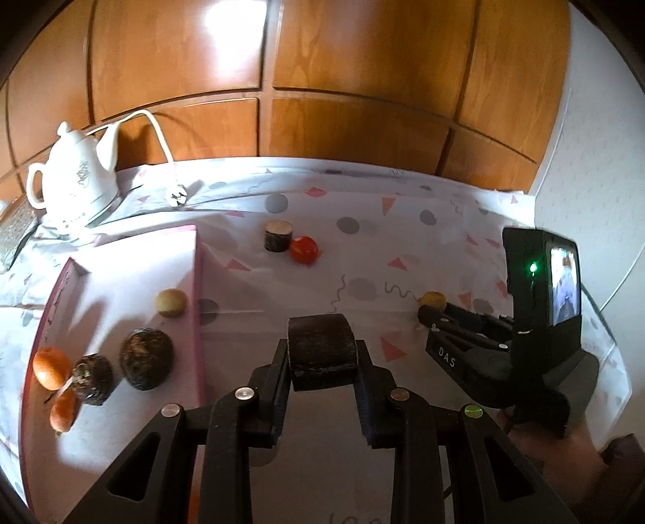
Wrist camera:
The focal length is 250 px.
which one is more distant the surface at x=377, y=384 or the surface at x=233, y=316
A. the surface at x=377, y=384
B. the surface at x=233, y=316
B
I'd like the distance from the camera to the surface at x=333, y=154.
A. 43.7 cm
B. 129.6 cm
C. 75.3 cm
A
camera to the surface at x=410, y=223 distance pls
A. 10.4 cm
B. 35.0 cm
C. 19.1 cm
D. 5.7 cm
B
